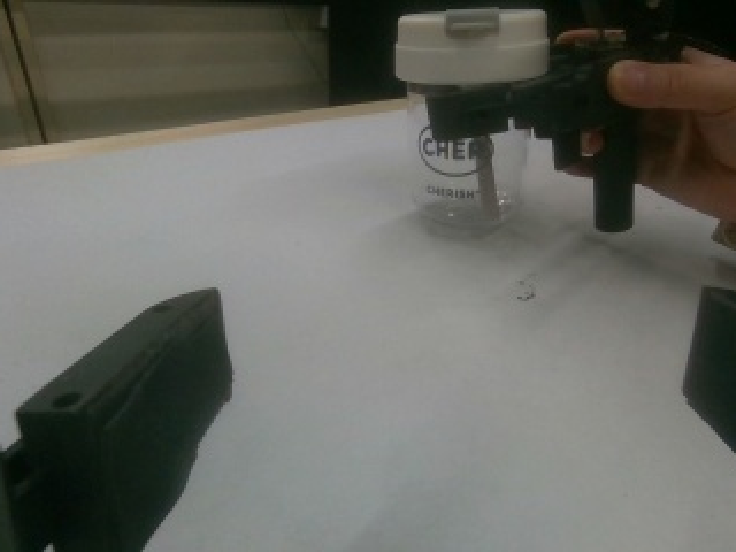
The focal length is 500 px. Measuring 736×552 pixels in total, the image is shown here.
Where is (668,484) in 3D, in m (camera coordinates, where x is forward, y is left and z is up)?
(0.166, -0.105, -0.073)

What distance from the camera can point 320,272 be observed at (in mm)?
270

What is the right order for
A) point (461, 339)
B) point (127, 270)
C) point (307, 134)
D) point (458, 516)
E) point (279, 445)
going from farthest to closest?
point (307, 134) → point (127, 270) → point (461, 339) → point (279, 445) → point (458, 516)

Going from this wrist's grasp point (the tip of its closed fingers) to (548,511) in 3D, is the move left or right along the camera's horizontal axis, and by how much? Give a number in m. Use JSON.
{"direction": "right", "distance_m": 0.040}

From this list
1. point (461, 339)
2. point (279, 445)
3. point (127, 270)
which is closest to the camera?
point (279, 445)

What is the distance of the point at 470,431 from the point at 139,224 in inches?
8.93

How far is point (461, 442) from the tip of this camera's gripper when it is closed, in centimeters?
8.6

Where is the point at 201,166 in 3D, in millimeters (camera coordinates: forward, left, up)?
(379, 122, 81)

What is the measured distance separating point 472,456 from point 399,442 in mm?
26

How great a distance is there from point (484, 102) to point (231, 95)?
161.7 centimetres

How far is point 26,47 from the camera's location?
4.204 feet

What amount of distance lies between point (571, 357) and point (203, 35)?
1.613 metres

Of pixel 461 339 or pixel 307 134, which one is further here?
pixel 307 134

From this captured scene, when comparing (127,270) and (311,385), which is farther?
(127,270)

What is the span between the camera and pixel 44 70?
1.319 m

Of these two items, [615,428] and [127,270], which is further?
[127,270]

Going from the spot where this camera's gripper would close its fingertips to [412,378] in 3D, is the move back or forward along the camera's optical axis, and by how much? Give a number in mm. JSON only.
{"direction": "forward", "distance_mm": 93}

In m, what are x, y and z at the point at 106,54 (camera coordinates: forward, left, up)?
(1.393, 0.699, 0.598)

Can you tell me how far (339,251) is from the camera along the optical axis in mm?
290

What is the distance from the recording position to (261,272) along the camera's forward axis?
26.6cm

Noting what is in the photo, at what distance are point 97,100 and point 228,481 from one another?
1.557 meters

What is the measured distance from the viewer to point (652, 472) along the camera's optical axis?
170mm

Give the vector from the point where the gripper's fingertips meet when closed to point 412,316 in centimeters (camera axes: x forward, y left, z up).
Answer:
(12.9, -0.3, -1.2)

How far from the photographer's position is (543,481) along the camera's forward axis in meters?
0.166

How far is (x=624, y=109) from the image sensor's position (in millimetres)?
236

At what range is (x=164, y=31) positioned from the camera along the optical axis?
4.774 ft

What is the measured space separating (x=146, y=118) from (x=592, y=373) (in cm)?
163.1
